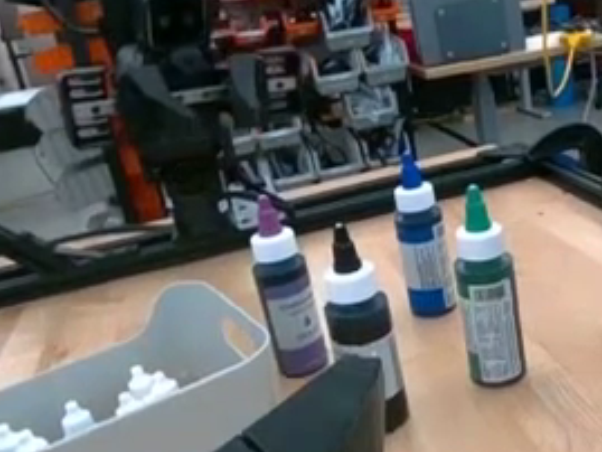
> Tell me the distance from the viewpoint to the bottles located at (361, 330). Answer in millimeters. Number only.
379
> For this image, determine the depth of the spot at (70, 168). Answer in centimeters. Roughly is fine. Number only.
269
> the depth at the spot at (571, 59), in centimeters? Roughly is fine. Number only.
216
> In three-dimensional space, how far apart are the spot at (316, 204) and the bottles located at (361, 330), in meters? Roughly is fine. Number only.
0.42
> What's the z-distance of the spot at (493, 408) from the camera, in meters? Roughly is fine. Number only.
0.40
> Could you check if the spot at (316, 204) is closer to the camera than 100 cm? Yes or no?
Yes
